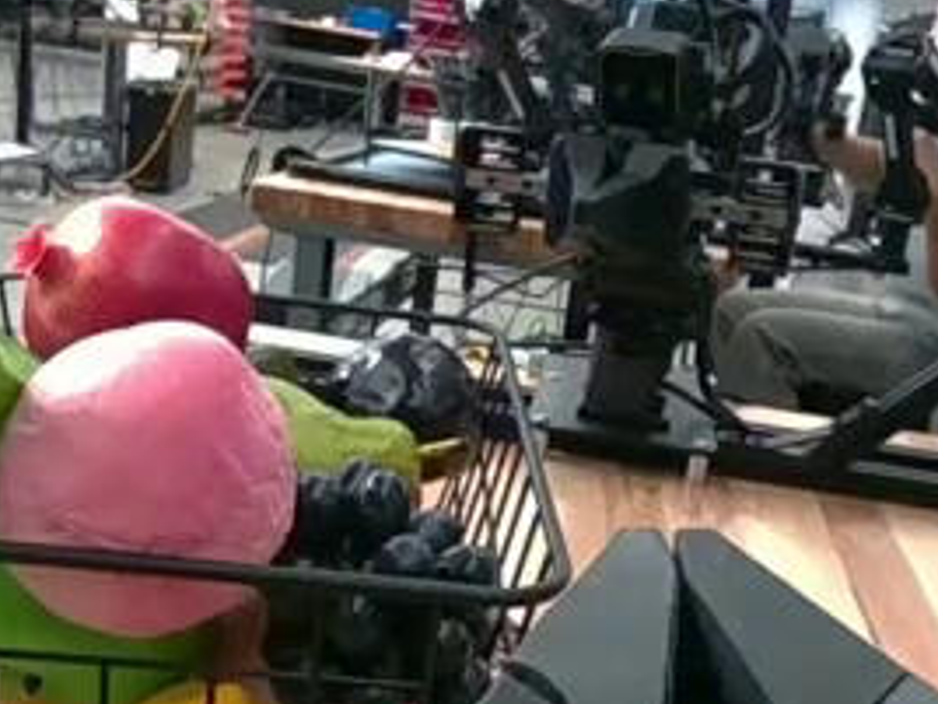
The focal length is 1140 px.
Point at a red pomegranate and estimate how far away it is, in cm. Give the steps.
Location: (124, 271)
Edges: (26, 278), (243, 270)
Size in the image = √((243 − 26)² + (278 − 270)²) = 217 px
True size ≈ 7.6 cm
Distance = focal length × true size ÷ size in the image = 1140 × 7.6 ÷ 217 = 39.9 cm
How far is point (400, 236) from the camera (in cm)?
174.2
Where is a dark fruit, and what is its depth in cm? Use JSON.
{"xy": [432, 523], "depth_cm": 33.3}
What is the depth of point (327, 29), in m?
4.952
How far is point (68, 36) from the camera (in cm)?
496.0
